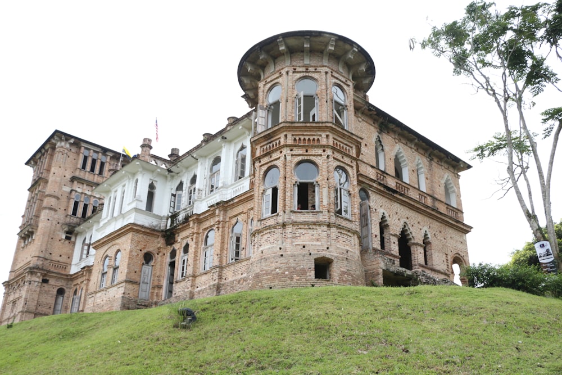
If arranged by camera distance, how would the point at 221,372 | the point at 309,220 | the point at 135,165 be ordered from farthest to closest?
1. the point at 135,165
2. the point at 309,220
3. the point at 221,372

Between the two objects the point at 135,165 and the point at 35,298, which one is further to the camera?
the point at 35,298

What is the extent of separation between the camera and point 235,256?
22.9m

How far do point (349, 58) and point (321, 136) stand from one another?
4357 millimetres

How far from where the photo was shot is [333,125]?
20656 mm

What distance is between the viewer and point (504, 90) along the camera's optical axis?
22109 mm

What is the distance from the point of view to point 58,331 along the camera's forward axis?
18.6 m

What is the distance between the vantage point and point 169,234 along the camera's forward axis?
27.2m

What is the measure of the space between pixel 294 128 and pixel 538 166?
9691 mm

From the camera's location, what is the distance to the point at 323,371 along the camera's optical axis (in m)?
10.2

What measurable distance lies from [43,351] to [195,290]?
854cm

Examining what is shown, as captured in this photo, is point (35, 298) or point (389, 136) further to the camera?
point (35, 298)

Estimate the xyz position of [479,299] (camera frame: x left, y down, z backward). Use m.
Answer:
(-5.51, 3.10, -14.64)

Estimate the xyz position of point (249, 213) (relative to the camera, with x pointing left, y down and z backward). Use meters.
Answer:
(1.38, 1.12, -22.95)

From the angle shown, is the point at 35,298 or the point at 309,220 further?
the point at 35,298

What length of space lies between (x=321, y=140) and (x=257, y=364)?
1115cm

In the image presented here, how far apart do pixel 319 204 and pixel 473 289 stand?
6.06 meters

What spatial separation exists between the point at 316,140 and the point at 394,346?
10733 mm

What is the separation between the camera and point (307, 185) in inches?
808

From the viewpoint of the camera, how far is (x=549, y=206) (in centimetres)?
2005

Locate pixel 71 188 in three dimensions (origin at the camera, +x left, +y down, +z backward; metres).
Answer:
(15.22, 0.08, -38.28)

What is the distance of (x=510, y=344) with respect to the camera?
36.9 ft

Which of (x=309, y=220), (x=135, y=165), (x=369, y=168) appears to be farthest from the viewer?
(x=135, y=165)
